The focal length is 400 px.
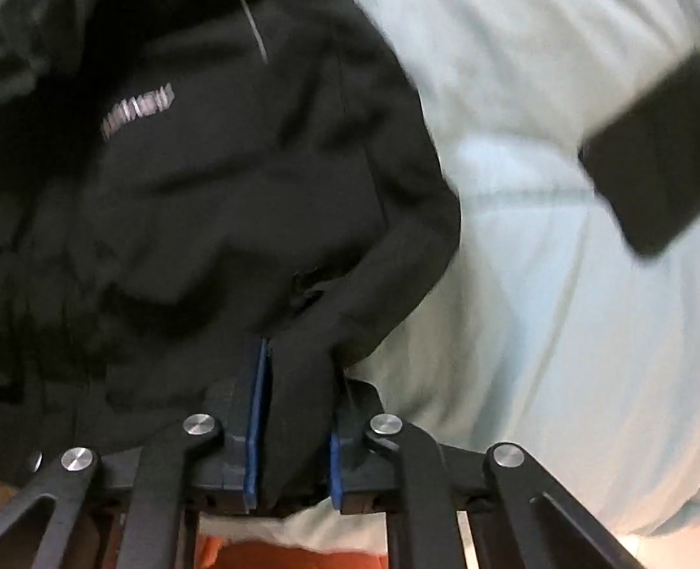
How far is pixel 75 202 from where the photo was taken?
10.17 inches

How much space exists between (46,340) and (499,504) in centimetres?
32.1

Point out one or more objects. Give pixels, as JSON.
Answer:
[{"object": "dark phone", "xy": [670, 154]}]

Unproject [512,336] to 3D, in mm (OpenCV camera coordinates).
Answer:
(87, 29, 203)

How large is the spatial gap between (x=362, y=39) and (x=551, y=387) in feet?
0.74

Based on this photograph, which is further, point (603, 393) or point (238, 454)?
point (603, 393)

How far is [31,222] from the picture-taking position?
0.27 m

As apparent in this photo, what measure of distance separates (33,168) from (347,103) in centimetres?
28.7

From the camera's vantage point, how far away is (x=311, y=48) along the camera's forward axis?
0.21m

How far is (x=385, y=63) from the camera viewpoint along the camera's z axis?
207 millimetres

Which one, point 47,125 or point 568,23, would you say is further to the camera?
point 47,125

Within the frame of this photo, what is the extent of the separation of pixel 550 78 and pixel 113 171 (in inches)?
11.56

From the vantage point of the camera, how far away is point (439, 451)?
0.252 ft

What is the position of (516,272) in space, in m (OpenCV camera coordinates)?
(0.090, -0.005, 0.203)

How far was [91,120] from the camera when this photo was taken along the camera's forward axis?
259 millimetres

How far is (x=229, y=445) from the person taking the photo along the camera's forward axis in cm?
7.6

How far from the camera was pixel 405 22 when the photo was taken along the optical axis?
0.21 metres

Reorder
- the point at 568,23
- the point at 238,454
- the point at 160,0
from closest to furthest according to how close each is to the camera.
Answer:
1. the point at 238,454
2. the point at 568,23
3. the point at 160,0
